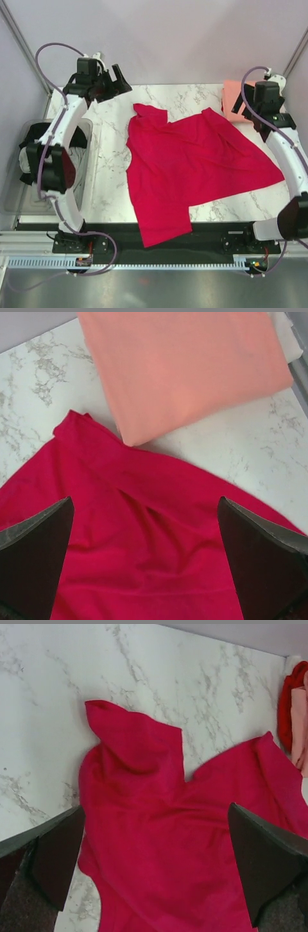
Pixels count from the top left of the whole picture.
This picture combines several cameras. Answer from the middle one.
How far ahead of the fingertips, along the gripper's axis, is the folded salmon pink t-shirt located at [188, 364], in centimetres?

23 cm from the fingertips.

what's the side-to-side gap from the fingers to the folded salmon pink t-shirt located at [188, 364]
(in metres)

0.06 m to the right to line up with the folded salmon pink t-shirt located at [188, 364].

